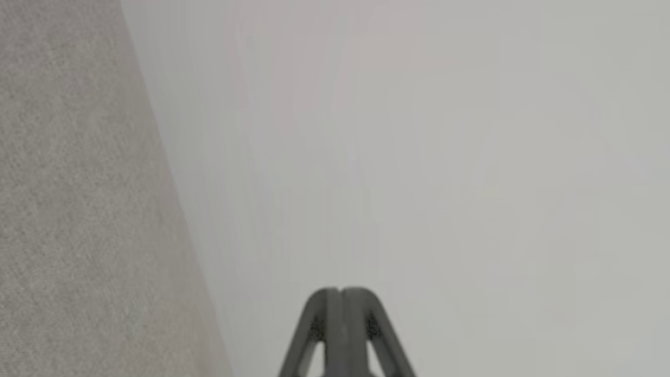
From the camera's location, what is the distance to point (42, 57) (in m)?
0.273

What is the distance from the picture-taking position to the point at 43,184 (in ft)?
0.849

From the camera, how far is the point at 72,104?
0.969ft

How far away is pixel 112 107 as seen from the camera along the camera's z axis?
344mm

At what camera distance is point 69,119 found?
288 millimetres

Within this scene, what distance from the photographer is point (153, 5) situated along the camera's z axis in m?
0.543

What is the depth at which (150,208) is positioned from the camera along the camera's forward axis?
0.374 m

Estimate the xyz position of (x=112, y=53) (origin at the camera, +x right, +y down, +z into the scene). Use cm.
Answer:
(-13.5, -8.2, 35.9)

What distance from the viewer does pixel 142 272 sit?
345mm

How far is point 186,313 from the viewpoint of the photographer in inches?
16.38
